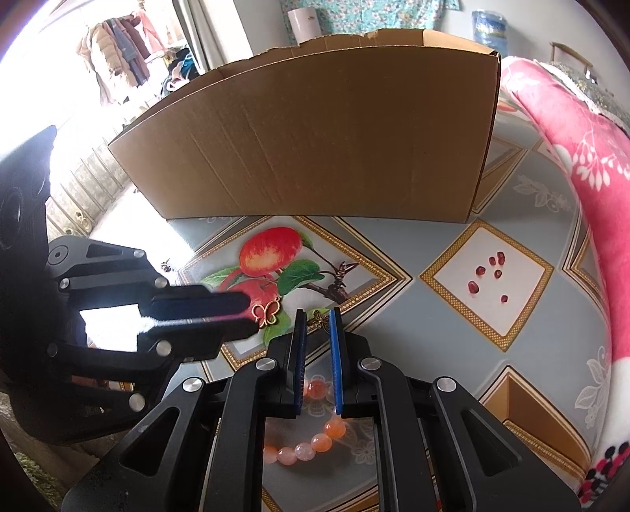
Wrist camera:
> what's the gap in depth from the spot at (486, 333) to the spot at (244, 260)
I'd say 8.3 cm.
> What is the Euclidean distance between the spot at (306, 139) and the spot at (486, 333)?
Best guess: 17.4 cm.
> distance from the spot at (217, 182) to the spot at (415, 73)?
approx 18.2 cm
